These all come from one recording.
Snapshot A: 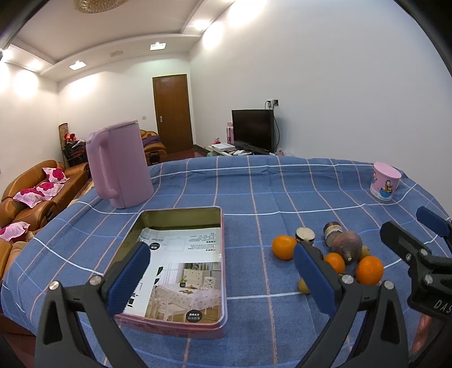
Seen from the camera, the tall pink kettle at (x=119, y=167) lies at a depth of 0.36 m.
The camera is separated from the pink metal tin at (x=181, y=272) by 0.22 m.
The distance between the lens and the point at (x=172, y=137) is 4.13 m.
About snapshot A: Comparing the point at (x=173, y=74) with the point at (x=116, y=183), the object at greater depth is the point at (x=173, y=74).
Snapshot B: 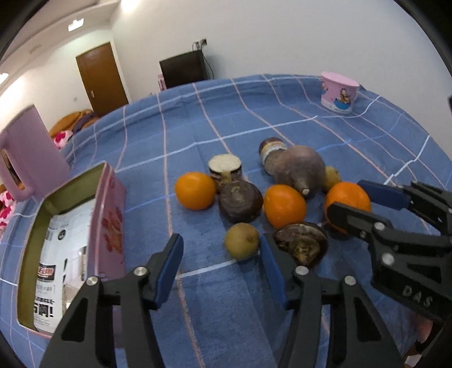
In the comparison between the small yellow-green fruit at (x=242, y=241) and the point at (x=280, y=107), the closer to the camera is the small yellow-green fruit at (x=242, y=241).
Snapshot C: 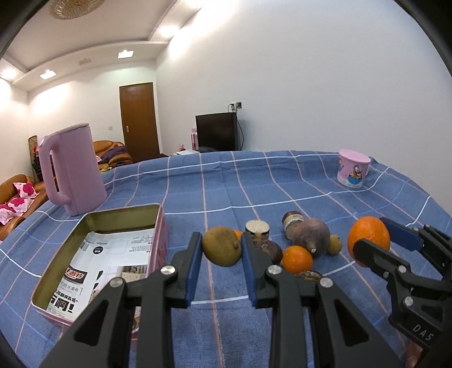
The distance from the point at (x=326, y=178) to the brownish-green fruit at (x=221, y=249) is 0.46 m.
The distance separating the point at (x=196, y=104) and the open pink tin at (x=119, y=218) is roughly 2.48 m.
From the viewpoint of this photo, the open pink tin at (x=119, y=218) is 0.25 m away.
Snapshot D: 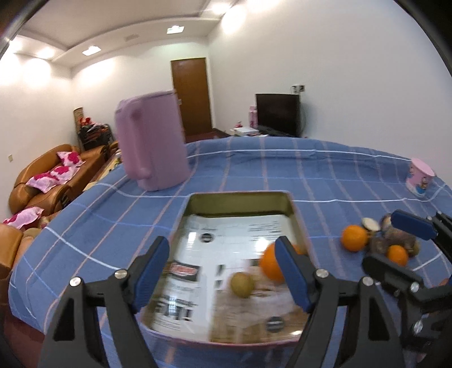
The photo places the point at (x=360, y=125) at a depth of 0.92 m.
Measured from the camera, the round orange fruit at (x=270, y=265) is 0.16 m away.
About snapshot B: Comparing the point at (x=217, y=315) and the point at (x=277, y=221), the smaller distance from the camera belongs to the point at (x=217, y=315).
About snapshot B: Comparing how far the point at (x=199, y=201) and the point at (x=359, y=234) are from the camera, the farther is the point at (x=199, y=201).
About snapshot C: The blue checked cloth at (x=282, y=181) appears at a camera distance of 0.42 m.
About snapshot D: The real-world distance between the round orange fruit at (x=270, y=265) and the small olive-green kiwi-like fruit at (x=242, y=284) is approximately 0.03 m.
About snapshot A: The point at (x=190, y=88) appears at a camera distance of 3.81 m.
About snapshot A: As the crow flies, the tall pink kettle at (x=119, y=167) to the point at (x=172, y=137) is 4.14 m.
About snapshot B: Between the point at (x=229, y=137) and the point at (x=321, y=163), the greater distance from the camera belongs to the point at (x=229, y=137).
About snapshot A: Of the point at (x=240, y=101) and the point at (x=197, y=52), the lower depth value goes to the point at (x=240, y=101).
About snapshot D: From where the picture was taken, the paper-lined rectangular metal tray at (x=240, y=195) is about 0.25 m away.
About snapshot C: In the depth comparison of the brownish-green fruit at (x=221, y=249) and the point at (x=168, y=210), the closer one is the brownish-green fruit at (x=221, y=249).
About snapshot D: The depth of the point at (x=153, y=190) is 0.37 m.
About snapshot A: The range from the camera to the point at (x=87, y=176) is 2.46 m.
